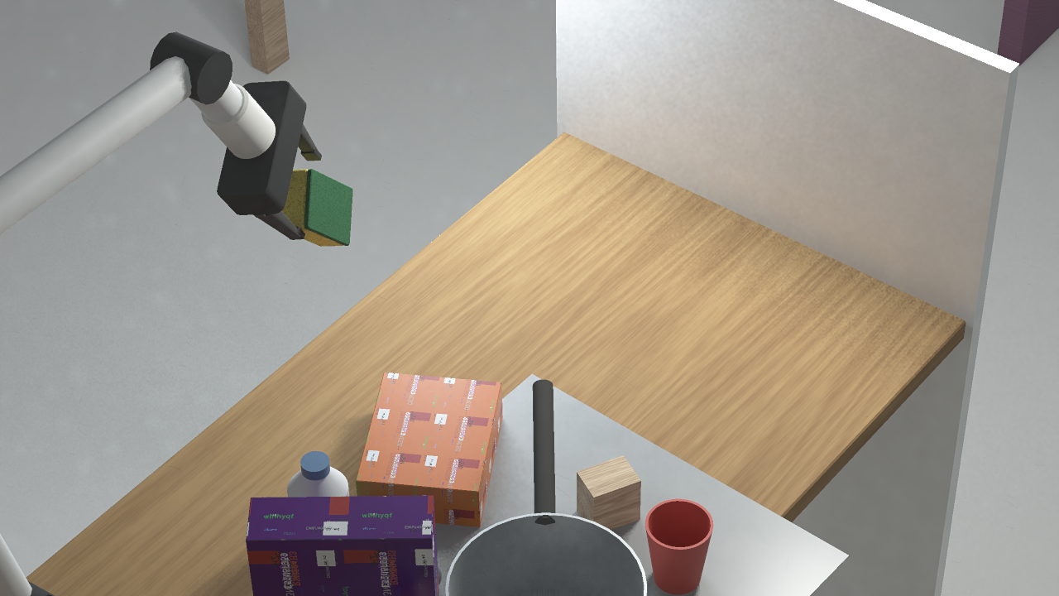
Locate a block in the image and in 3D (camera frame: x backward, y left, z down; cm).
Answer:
[609,493], at (-262.6, -8.5, 20.7)

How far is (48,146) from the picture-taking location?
226.0 cm

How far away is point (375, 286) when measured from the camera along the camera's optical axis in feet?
13.906

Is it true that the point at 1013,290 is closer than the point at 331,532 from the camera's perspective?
No

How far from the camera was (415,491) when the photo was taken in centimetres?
264.6

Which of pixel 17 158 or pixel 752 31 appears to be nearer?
pixel 752 31

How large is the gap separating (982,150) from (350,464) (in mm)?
779

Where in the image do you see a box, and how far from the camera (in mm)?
[433, 444], 2686 mm

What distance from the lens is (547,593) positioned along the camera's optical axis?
2.596m

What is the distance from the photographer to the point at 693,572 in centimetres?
257.3

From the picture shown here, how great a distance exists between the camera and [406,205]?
14.420ft

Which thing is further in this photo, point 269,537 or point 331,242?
point 331,242

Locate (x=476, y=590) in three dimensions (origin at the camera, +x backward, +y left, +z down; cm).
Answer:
(-255.4, 5.4, 30.1)

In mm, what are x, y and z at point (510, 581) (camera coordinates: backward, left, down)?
(-2582, 19, 295)

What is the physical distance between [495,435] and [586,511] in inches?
5.79

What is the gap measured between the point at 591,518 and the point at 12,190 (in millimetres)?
761

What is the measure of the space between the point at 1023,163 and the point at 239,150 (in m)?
2.282

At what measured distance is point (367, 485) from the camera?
265.0cm

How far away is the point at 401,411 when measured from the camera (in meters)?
2.723
